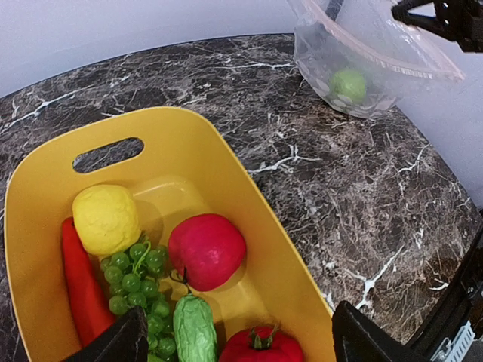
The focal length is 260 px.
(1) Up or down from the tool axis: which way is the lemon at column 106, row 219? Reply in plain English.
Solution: In gripper coordinates, the vertical direction toward the lemon at column 106, row 219 is down.
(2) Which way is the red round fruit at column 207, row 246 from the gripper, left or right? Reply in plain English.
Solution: Left, no doubt.
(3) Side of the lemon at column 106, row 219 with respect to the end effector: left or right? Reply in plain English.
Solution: left
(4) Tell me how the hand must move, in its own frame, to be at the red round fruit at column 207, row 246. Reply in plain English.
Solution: Go 0.028 meters to the left, 0.055 meters down and 0.116 meters forward.
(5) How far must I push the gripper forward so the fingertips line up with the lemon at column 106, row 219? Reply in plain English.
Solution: Close to 0.125 meters.
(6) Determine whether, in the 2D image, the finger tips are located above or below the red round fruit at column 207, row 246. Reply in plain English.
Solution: In the 2D image, the finger tips are below the red round fruit at column 207, row 246.
